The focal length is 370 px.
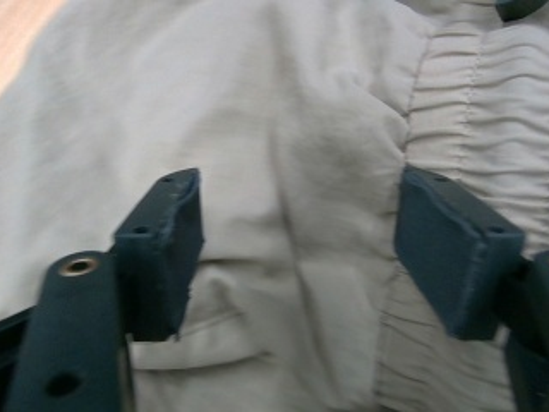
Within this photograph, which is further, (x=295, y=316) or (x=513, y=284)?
(x=295, y=316)

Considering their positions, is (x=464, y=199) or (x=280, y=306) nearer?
(x=464, y=199)

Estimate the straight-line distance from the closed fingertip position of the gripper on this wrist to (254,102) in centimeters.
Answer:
6.6

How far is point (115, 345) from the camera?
0.052m

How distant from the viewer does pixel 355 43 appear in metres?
0.148

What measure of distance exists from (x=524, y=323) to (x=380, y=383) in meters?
0.049

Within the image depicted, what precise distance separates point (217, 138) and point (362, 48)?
6.8 centimetres

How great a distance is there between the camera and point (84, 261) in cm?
7.1

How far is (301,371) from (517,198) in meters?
0.080

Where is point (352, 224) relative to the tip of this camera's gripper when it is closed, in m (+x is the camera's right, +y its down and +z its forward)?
(0.015, 0.004, 0.007)

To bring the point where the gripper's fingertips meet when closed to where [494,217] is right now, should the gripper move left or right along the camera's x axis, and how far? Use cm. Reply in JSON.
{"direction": "right", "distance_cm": 3.4}

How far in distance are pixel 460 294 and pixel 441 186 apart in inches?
1.02

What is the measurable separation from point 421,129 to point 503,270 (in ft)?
0.213

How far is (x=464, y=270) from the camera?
0.236 feet

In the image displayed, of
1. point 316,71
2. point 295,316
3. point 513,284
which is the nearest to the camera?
point 513,284

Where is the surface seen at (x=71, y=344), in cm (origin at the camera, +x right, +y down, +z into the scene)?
(-2.9, 2.0, 5.3)

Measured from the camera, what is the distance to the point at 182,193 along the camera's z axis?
0.087 meters

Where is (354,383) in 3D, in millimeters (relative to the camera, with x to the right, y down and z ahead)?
(22, 49, 103)

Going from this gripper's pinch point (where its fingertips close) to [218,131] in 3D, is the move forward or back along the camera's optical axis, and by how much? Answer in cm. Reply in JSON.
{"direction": "forward", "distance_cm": 4.5}

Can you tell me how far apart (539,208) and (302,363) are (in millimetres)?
81

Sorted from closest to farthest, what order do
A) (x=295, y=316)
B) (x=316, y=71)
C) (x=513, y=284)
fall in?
(x=513, y=284), (x=295, y=316), (x=316, y=71)

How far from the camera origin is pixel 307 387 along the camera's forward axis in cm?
10.8

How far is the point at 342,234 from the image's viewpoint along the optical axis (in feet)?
0.390

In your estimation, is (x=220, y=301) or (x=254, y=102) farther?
(x=254, y=102)

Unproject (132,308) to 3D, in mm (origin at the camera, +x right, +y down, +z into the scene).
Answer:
(-28, 20, 74)

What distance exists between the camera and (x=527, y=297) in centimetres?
6.5

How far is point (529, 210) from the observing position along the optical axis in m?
0.105
